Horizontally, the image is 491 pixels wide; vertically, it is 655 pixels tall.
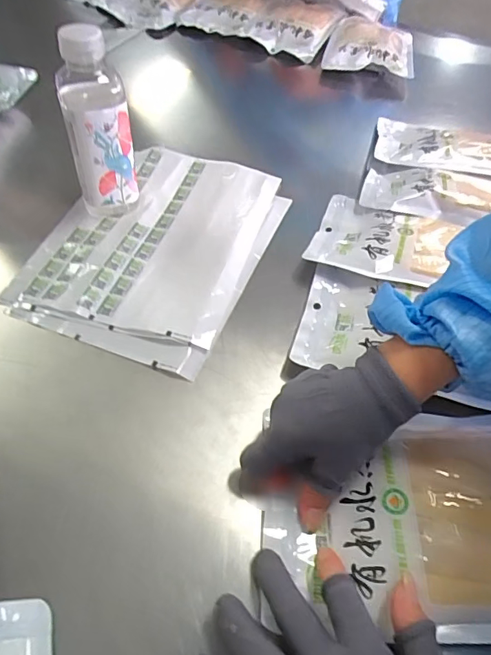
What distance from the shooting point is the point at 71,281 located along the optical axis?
0.461 meters

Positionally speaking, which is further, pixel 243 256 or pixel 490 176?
pixel 490 176

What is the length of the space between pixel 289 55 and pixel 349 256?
555 mm

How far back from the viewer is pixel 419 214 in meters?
0.553

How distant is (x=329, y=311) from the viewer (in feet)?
1.497

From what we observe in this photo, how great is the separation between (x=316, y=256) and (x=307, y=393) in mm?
201

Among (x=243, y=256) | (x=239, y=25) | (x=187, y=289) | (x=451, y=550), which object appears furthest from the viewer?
(x=239, y=25)

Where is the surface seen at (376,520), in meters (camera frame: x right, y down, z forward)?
(0.091, 0.133, 0.320)

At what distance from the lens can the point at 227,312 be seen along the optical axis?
447 mm

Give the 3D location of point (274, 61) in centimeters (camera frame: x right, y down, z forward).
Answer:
(5.6, -50.9, 88.7)

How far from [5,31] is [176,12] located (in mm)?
524

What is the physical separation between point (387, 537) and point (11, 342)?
1.141ft

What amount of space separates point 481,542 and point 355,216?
1.208 ft

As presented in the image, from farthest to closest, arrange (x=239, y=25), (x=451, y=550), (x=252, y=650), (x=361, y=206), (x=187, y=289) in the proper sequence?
(x=239, y=25) > (x=361, y=206) > (x=187, y=289) > (x=451, y=550) > (x=252, y=650)

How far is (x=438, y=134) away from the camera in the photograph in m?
0.652

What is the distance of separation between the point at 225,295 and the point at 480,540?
11.43 inches

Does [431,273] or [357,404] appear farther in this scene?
[431,273]

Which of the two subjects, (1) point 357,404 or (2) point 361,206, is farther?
(2) point 361,206

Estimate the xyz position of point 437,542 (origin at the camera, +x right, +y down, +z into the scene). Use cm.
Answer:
(12.7, 14.3, 30.7)

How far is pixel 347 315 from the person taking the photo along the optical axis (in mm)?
450

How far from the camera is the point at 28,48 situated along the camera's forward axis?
119.5cm

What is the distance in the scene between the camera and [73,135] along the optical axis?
45.8 cm

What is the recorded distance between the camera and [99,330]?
43.1 centimetres
